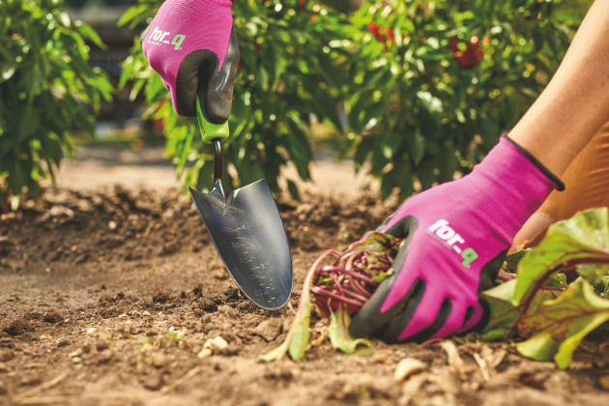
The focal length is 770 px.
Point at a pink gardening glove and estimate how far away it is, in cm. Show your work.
Pixel: (454, 248)
Endpoints: (383, 337), (528, 154)
Size in the image = √((528 − 383)² + (337 − 154)²) = 233 px
Actual size ≈ 21.0 cm
Distance = focal length × actual size ÷ size in the image = 770 × 21.0 ÷ 233 = 69.4 cm
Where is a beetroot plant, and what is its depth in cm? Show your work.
Pixel: (339, 293)
Endpoints: (273, 360), (387, 234)
Size in the image = √((387 − 273)² + (360 − 234)²) = 170 px
Actual size ≈ 15.4 cm
Distance = focal length × actual size ÷ size in the image = 770 × 15.4 ÷ 170 = 69.8 cm
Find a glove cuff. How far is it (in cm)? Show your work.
Pixel: (538, 164)
Endpoints: (503, 134), (564, 188)
Size in the image = √((564 − 503)² + (188 − 134)²) = 81 px
Actual size ≈ 7.4 cm
Distance = focal length × actual size ÷ size in the image = 770 × 7.4 ÷ 81 = 70.3 cm
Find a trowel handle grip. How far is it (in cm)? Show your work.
Pixel: (210, 127)
Endpoints: (196, 98), (221, 138)
Size in the image = √((221 − 196)² + (138 − 98)²) = 47 px
Actual size ≈ 5.2 cm
Distance = focal length × actual size ÷ size in the image = 770 × 5.2 ÷ 47 = 85.2 cm
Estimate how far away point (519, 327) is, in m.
0.676
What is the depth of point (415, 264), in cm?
67.3
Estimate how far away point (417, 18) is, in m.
1.105
